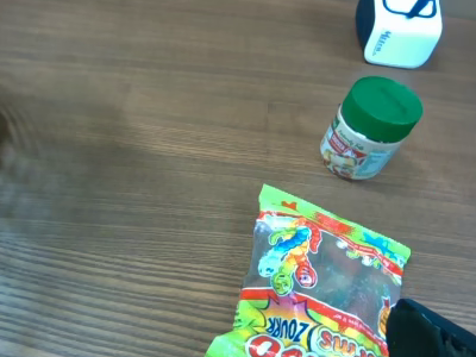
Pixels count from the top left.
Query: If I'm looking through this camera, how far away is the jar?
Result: about 13.3 inches
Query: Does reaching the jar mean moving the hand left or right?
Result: right
